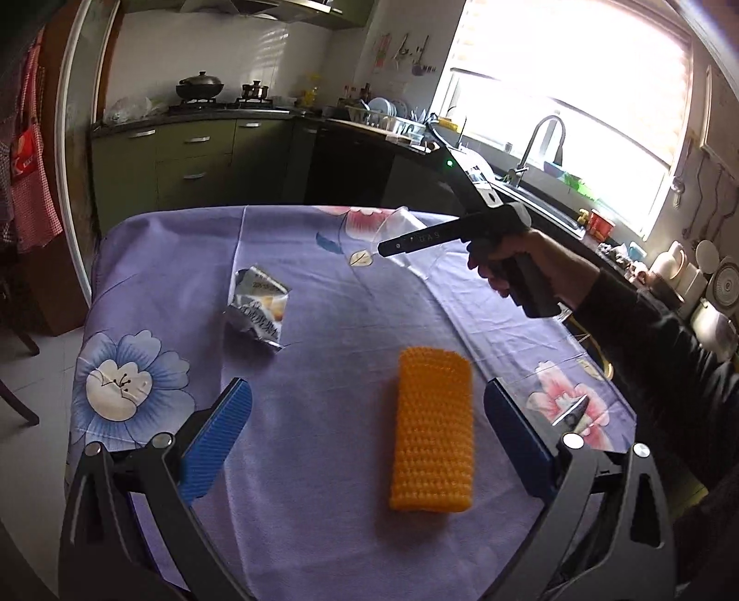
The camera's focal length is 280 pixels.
<question>the crumpled silver snack wrapper seen at (x=258, y=309) further from lens than the orange bumpy sponge seen at (x=434, y=430)</question>
<answer>Yes.</answer>
<question>the depth at the surface at (x=582, y=376)?</question>
<answer>309 mm.</answer>
<question>Say how far the orange bumpy sponge seen at (x=434, y=430) is from the crumpled silver snack wrapper seen at (x=258, y=309).</question>
<answer>165 mm.</answer>
<question>Say how far the surface at (x=279, y=221) is from the surface at (x=148, y=180).</question>
<answer>1412 mm.</answer>
<question>Is the surface at (x=229, y=117) further away from the camera than the surface at (x=368, y=281)?</question>
<answer>Yes.</answer>
<question>the depth at the surface at (x=267, y=476)?</question>
<answer>149 mm.</answer>
<question>Compute the depth of the surface at (x=279, y=221) in camera coordinates.</question>
<answer>387 mm.</answer>
